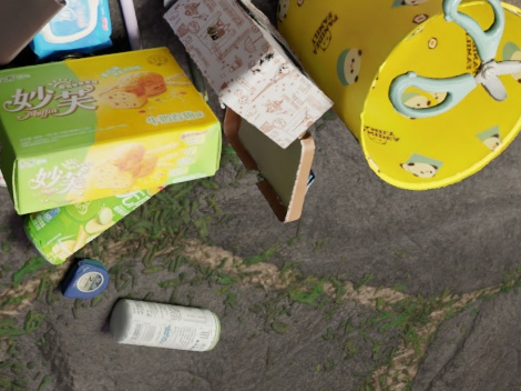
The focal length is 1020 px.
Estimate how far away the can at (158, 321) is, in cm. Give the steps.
Edge pixels: (109, 319), (220, 333)
Physical size ≈ 15.1 cm
Size in pixels = √((220 - 109)² + (333 - 319)²) = 112 px
Depth = focal length × physical size / size in pixels = 1020 × 15.1 / 112 = 137.5 cm
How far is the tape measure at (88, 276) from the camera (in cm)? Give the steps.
Edge pixels: (62, 282), (109, 282)
Physical size ≈ 6.1 cm
Size in pixels = 109 - 62 = 47 px
Depth = focal length × physical size / size in pixels = 1020 × 6.1 / 47 = 132.4 cm
